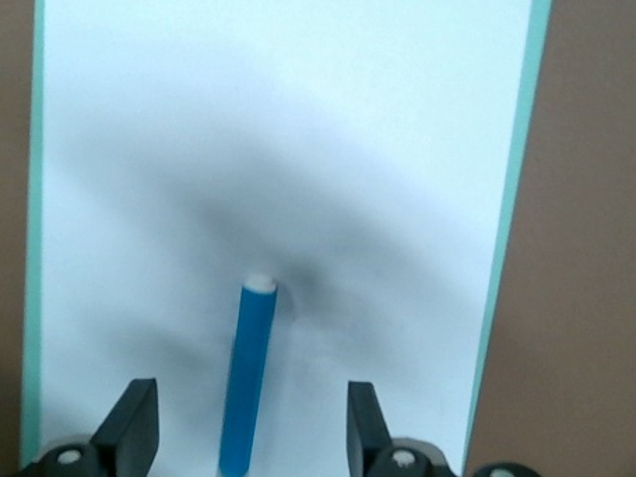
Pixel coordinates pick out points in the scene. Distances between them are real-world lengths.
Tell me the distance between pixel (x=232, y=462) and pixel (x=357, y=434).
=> about 147 millimetres
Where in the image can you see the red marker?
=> not visible
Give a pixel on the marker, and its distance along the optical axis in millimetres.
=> (x=246, y=379), 250 millimetres
